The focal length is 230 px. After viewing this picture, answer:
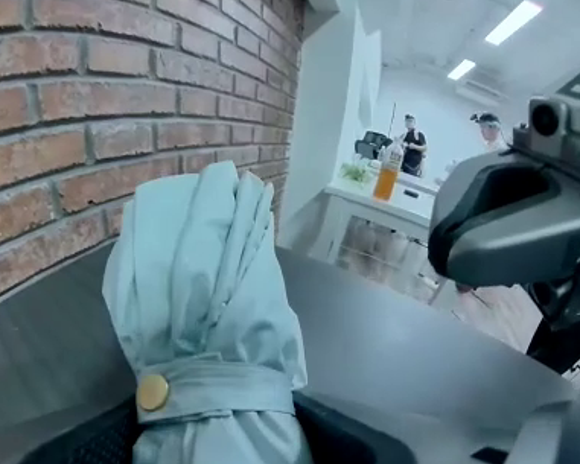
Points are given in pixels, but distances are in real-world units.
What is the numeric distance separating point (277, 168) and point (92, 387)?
0.92m

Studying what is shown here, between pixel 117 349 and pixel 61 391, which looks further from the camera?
pixel 117 349

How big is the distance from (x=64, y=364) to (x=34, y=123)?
0.27m

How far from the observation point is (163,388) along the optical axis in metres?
0.06

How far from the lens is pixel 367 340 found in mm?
235

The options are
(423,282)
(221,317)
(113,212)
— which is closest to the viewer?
(221,317)

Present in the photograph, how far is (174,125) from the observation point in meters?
0.38

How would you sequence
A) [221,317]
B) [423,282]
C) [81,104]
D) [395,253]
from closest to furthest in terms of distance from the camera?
1. [221,317]
2. [81,104]
3. [423,282]
4. [395,253]

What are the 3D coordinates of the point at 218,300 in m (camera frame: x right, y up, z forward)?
(-0.026, -0.025, 0.079)

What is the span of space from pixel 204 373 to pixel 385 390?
0.631 ft

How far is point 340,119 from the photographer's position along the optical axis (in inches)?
36.14

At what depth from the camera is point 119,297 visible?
75 millimetres

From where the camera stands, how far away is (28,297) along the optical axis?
14.6 cm

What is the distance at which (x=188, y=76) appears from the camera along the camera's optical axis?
374 mm

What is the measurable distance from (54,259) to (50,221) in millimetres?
53

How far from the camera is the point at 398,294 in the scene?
0.33m

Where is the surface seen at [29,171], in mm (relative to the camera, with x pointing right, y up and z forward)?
(-282, 93, 158)

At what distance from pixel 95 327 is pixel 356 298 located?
308mm

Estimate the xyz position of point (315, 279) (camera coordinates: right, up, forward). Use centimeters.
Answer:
(3.7, -6.3, 31.7)

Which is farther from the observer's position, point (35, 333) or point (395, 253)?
point (395, 253)

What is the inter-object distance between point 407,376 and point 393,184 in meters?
0.76

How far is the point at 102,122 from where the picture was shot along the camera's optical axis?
0.24 meters

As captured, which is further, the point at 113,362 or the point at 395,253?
the point at 395,253
